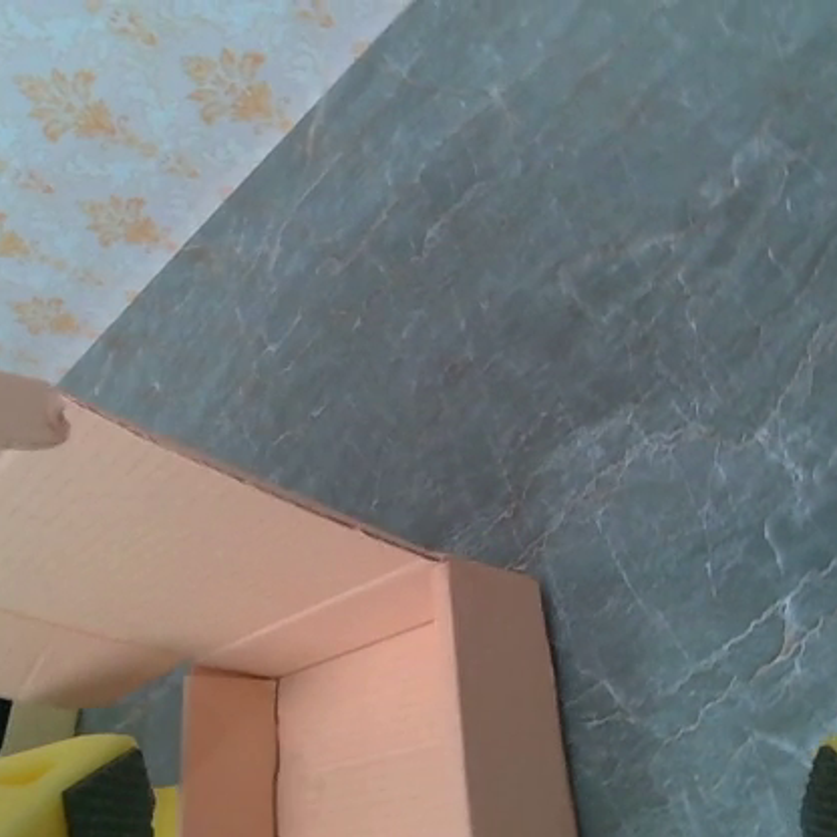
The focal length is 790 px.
Is the tray at (407, 787) on the gripper's right or left side? Left, no doubt.
Please tell me how far I should go up or down in the gripper's own frame to center on the tray at (407, 787). Estimate: 13.1 cm down.
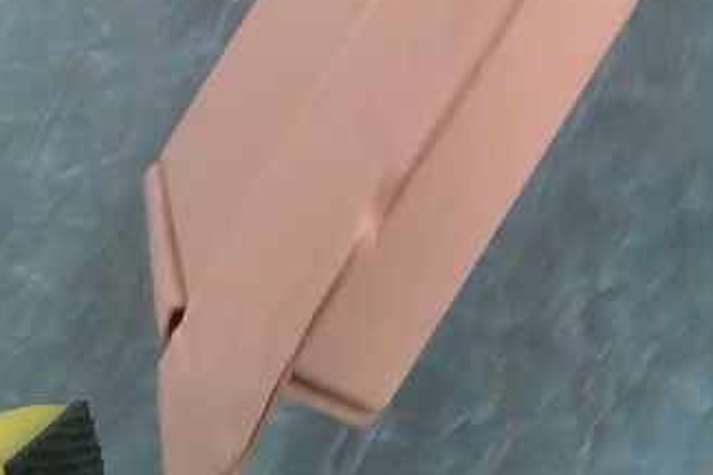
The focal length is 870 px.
Please tell me how far I should go up or down in the gripper's own frame to center on the box at (463, 38). Estimate: 2.7 cm up.
